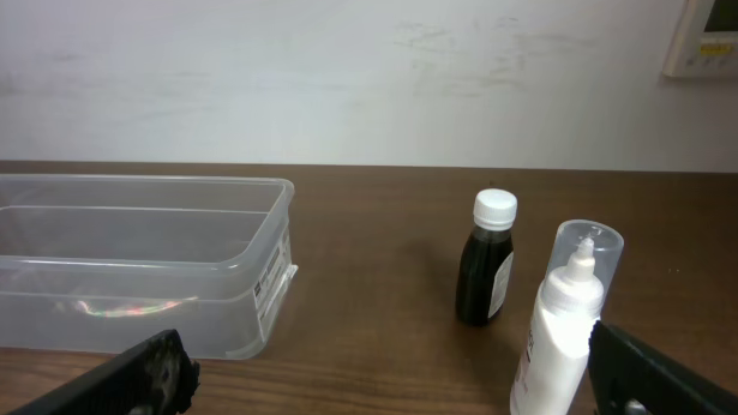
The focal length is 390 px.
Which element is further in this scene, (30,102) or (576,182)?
(30,102)

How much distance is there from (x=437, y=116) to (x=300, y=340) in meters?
0.403

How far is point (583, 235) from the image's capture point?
184 millimetres

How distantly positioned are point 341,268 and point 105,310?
202 millimetres

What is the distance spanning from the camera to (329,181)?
58.3 centimetres

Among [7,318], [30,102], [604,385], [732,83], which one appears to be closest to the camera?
[604,385]

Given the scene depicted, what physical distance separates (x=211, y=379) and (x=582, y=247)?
265 mm

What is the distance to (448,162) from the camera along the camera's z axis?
0.627 meters

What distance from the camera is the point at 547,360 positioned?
0.199 metres

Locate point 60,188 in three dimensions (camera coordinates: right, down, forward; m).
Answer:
(-0.307, -0.019, 0.386)

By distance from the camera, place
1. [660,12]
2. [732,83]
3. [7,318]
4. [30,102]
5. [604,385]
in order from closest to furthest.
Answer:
[604,385] → [7,318] → [660,12] → [732,83] → [30,102]

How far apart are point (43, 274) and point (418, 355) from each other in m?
0.276

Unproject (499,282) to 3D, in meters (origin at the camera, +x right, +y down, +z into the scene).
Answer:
(0.104, 0.059, 0.308)

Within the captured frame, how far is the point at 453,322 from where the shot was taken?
330mm

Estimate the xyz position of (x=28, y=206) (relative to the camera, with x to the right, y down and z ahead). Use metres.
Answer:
(-0.352, -0.001, 0.400)

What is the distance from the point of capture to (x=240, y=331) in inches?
11.49

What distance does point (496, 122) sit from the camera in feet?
1.926

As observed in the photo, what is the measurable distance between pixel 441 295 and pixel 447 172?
28.1 centimetres

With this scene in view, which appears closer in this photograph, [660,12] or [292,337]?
[292,337]

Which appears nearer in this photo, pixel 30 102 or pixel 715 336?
pixel 715 336

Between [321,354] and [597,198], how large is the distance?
424 millimetres

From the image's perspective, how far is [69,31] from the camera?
0.586 metres

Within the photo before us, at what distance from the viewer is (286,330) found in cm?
32.7
